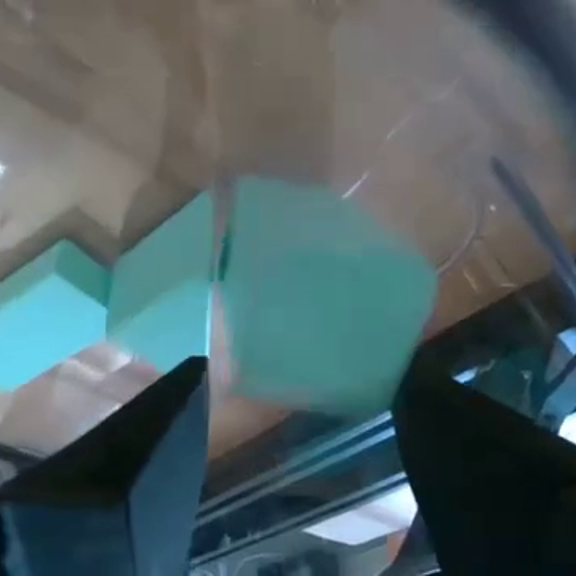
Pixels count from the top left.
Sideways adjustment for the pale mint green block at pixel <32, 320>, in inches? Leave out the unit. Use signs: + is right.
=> -3.2
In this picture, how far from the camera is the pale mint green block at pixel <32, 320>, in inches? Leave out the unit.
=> 6.4
